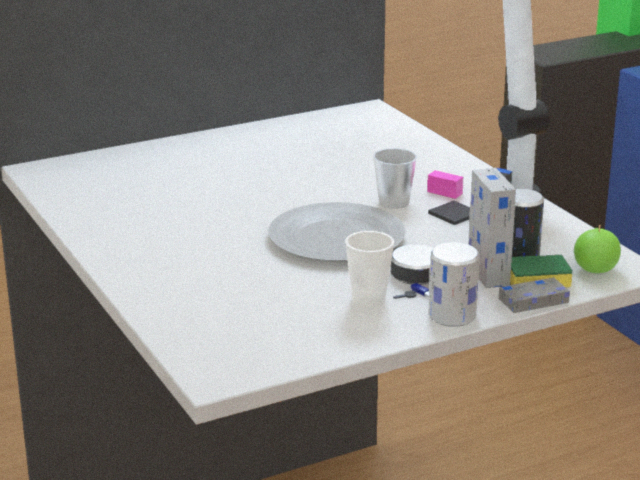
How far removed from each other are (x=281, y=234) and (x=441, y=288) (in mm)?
394

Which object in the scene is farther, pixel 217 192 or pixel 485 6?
pixel 485 6

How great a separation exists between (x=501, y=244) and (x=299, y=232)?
1.266 ft

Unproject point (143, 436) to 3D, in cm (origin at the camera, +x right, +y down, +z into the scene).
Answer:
(-39.6, 44.1, 304.6)

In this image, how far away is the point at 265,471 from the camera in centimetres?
325.2

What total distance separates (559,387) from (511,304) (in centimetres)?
159.6

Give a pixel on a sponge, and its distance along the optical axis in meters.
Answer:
(540, 269), 2.169 meters

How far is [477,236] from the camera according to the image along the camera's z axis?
219.0cm

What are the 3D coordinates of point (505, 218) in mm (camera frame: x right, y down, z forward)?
(291, -34, 2129)

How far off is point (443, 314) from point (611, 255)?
32.4cm

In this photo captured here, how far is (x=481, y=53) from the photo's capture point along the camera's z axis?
6.279m

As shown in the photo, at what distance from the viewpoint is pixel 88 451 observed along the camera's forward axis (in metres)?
2.992

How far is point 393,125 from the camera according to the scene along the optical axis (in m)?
2.845

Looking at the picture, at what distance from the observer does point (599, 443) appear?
3392 mm

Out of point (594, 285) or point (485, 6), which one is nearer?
point (594, 285)

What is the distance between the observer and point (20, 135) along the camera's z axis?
263.5 centimetres

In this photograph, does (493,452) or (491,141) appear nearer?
(493,452)

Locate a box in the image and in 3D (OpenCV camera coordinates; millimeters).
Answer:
(445, 184), at (231, -102, 2497)

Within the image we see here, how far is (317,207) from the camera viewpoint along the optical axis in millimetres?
2430
